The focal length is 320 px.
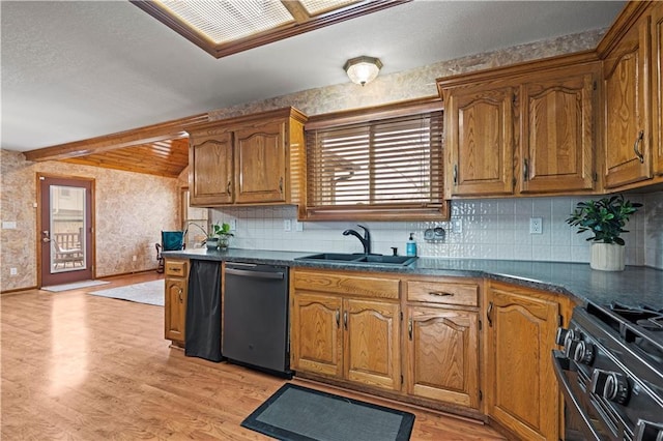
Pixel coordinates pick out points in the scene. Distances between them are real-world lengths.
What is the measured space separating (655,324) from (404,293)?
1.24 metres

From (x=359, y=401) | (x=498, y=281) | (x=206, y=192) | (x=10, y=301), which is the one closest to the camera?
(x=498, y=281)

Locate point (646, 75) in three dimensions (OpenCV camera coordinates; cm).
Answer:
(140, -65, 142)

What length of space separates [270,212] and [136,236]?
5637 mm

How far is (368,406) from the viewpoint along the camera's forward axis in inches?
82.7

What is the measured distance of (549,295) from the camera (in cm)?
155

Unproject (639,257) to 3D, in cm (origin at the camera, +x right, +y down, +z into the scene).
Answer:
(196, 23, 203)

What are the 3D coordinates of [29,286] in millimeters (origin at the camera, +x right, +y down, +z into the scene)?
(-5406, 1178, 5715)

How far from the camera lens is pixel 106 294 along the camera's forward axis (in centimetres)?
532

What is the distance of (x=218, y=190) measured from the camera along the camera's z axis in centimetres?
312

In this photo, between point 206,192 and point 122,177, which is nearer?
point 206,192

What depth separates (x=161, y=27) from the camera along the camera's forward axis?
206 cm

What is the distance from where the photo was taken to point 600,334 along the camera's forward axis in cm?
100

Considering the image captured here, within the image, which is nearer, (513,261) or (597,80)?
(597,80)

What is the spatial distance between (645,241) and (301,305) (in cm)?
228

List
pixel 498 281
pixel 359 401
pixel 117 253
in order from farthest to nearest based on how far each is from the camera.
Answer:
pixel 117 253
pixel 359 401
pixel 498 281

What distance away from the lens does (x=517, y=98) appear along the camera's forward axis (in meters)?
2.04

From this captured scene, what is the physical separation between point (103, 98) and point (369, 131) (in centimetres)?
280

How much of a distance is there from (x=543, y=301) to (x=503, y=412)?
27.7 inches

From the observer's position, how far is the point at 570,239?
2.21 m

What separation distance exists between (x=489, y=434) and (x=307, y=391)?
1.17 meters

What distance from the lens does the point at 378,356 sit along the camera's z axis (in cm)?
214
